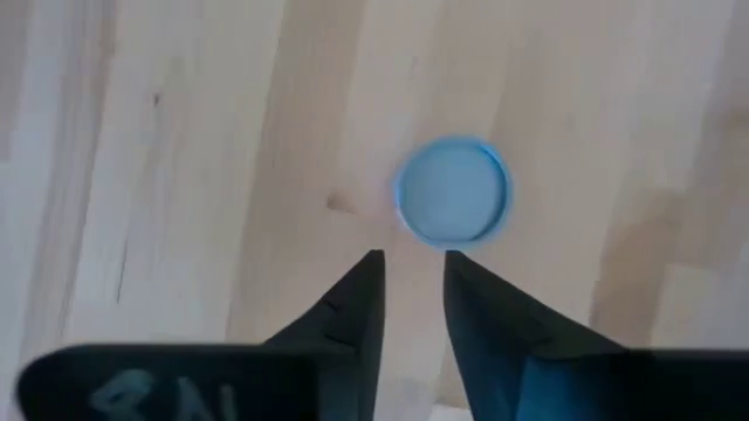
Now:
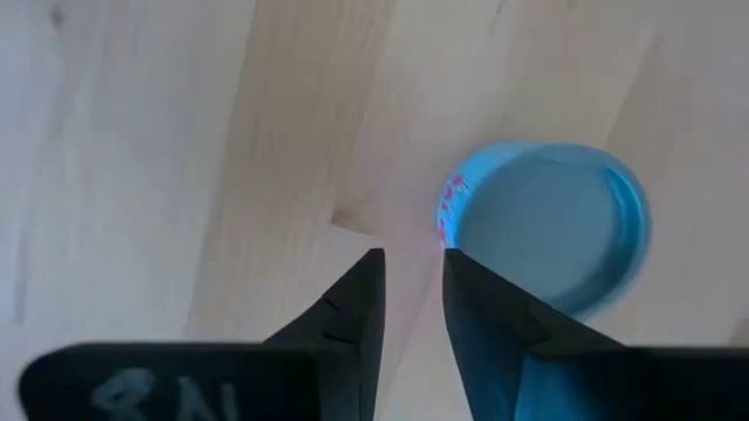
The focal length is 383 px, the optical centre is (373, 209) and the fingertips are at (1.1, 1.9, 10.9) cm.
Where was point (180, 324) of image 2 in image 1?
[228, 299]
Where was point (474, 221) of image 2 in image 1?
[411, 192]
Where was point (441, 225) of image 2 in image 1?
[394, 199]
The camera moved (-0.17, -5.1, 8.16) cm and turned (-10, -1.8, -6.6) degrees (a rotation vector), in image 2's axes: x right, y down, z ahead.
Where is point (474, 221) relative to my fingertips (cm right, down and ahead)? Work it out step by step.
Match in image 1: (411, 192)
Lens distortion: small
With the camera's turn undone = (411, 192) rotated by (10, 1.8, 6.6) degrees = (430, 129)
Disparity in y = 129 − 221 = -92 px
Pixels from centre = 129 − 209 = -80 px
Depth = (focal length × move down − pixels from centre × move ahead) / disparity = (383 × (-5.1) − (-80) × 8.16) / (-92) = (-1953.3 − (-652.8)) / (-92) = -1300.5 / (-92) = 14.1 cm
Right of the camera = (x − centre x) × depth / focal length = (474 − 373) × 14.1 / 383 = 3.7 cm
Down from the camera = (y − centre y) × depth / focal length = (221 − 209) × 14.1 / 383 = 0.4 cm
Offset = (right, down, depth) − fingertips = (3.7, 0.4, 14.1) − (1.1, 1.9, 10.9) = (2.6, -1.5, 3.2) cm
Would the fingertips close on that exact spot? no
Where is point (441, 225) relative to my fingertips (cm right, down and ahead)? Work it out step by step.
Match in image 1: (394, 199)
Lens distortion: small
With the camera's turn undone = (394, 199) rotated by (10, 1.8, 6.6) degrees = (412, 134)
Disparity in y = 134 − 225 = -91 px
Pixels from centre = 134 − 209 = -75 px
Depth = (focal length × move down − pixels from centre × move ahead) / disparity = (383 × (-5.1) − (-75) × 8.16) / (-91) = (-1953.3 − (-612)) / (-91) = -1341.3 / (-91) = 14.7 cm
Right of the camera = (x − centre x) × depth / focal length = (441 − 373) × 14.7 / 383 = 2.6 cm
Down from the camera = (y − centre y) × depth / focal length = (225 − 209) × 14.7 / 383 = 0.6 cm
Offset = (right, down, depth) − fingertips = (2.6, 0.6, 14.7) − (1.1, 1.9, 10.9) = (1.5, -1.3, 3.8) cm
Would the fingertips close on that exact spot? no
